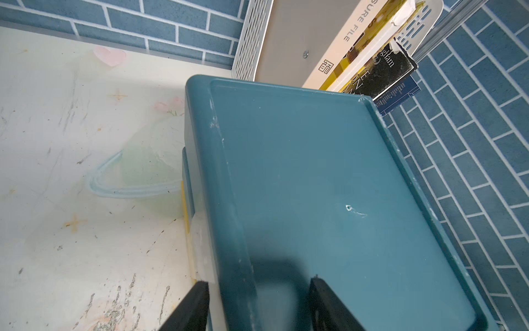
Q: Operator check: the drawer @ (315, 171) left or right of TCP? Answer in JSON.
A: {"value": "right"}
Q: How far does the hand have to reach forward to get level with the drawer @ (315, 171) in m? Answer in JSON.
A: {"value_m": 0.053}
